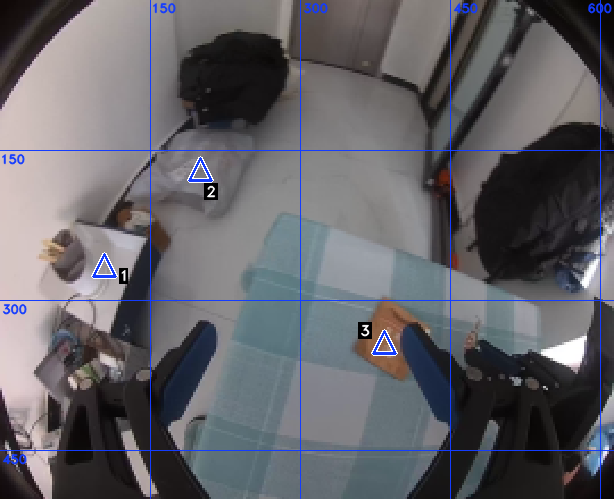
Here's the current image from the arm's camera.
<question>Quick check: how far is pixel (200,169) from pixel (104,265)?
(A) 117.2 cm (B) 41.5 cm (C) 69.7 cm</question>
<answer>B</answer>
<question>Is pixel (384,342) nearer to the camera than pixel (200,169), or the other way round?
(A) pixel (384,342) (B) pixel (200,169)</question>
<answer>A</answer>
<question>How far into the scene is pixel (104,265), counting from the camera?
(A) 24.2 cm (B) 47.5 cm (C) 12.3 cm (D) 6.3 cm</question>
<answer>B</answer>
